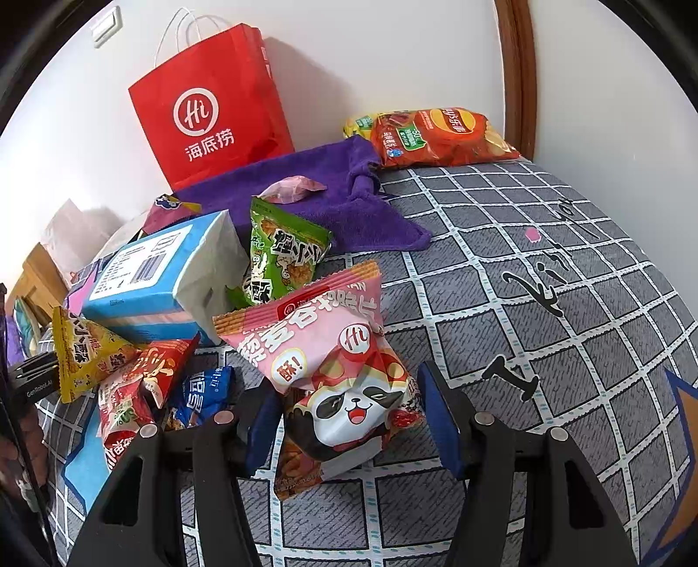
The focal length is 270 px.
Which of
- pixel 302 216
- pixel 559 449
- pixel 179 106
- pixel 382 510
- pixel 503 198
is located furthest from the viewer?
pixel 179 106

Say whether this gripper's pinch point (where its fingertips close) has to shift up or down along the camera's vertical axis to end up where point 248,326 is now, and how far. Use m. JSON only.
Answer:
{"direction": "up", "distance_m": 0.025}

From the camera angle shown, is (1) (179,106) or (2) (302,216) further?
(1) (179,106)

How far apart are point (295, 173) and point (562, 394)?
37.8cm

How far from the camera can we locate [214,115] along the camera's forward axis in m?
0.299

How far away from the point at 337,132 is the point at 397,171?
243 mm

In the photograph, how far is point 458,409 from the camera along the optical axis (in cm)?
7.7

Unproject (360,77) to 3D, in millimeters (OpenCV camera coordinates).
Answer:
(11, -403, 372)

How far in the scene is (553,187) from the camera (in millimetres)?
242

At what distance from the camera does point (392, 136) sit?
294 millimetres

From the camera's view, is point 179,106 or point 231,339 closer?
point 231,339

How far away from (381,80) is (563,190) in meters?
0.371

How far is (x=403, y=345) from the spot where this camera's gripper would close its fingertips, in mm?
31

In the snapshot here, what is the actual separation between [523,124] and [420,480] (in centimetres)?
63.2

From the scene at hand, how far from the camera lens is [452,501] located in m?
0.080

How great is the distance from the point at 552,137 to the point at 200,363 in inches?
25.06

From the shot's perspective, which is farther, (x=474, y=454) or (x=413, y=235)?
(x=413, y=235)

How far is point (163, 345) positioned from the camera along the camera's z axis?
5.59 inches

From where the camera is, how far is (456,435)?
0.067 metres

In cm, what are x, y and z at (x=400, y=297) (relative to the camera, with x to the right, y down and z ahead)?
(2.9, 0.0, 16.6)

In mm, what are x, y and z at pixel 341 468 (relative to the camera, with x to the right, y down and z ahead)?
(-5, 67, 90)

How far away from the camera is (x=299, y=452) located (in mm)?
84

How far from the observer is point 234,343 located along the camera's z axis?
96 millimetres

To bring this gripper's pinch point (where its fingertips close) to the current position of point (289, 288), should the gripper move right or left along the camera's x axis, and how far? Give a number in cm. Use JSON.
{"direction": "left", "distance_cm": 3.9}

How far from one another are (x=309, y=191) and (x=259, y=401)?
25.6 centimetres

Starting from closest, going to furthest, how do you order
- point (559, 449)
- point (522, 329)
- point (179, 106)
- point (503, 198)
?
point (559, 449) → point (522, 329) → point (503, 198) → point (179, 106)

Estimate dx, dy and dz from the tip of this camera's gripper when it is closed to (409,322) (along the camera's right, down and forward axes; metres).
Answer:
(0.030, -0.022, 0.023)
